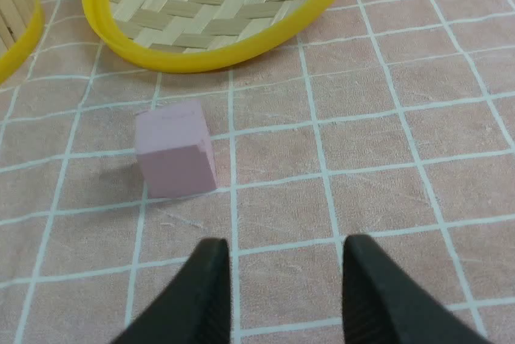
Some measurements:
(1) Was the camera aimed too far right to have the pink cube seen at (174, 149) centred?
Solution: Yes
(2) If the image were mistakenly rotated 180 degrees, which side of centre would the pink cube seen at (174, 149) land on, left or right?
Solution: Right
